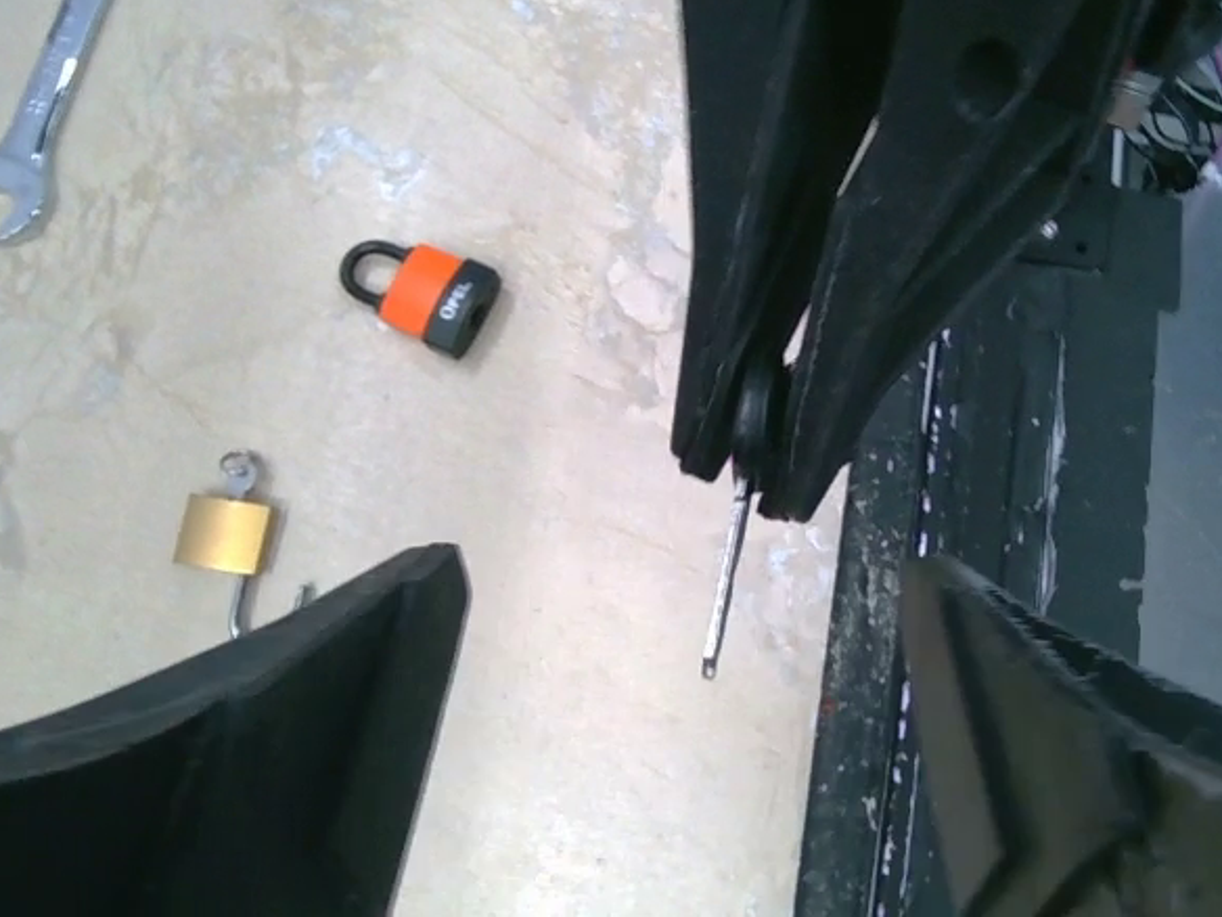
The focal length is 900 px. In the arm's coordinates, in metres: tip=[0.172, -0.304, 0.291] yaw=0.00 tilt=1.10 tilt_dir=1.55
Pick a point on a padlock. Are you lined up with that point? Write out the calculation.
Padlock: pixel (438, 298)
Spot straight below the gripper: (671, 629)
Error right in the image: about -0.112 m
Error up in the image: about 0.147 m
Image right, in the arm's axes = (cos(yaw), sin(yaw)) = (cos(0.00), sin(0.00)) = (1.000, 0.000)
Image up, in the arm's axes = (-sin(yaw), cos(yaw)) = (0.000, 1.000)
Move = error right * image right + error up * image up = -0.112 * (1.000, 0.000) + 0.147 * (0.000, 1.000) = (-0.112, 0.147) m
New position = tip + move = (0.172, -0.304) + (-0.112, 0.147) = (0.060, -0.157) m
Length of the move = sqrt((-0.112)^2 + 0.147^2) = 0.185 m
Lined up (within 0.02 m)? 0.185 >= 0.02, so no
